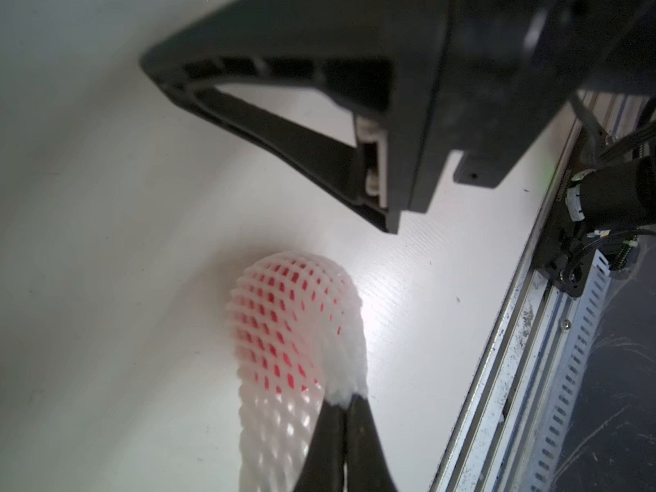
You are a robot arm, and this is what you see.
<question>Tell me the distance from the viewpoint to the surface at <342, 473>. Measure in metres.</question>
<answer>0.069 metres</answer>
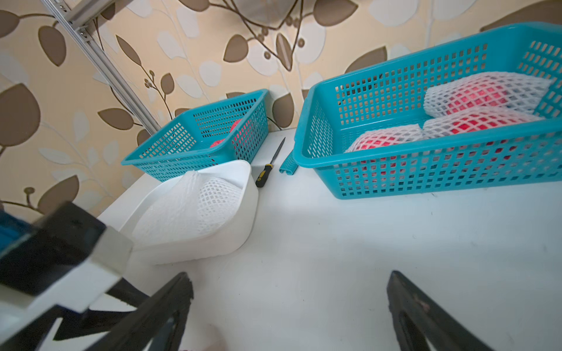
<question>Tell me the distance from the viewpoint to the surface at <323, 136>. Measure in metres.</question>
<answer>0.369 metres</answer>
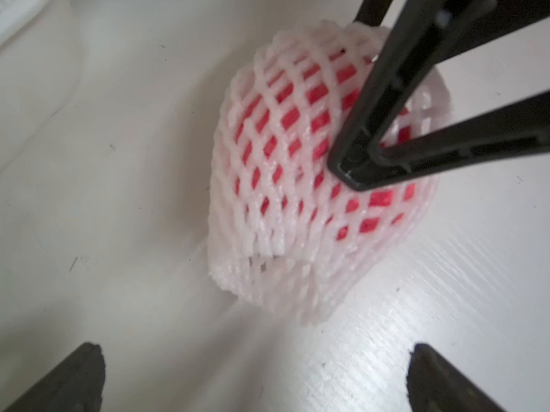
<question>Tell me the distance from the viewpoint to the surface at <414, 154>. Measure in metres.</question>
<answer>0.096 metres</answer>
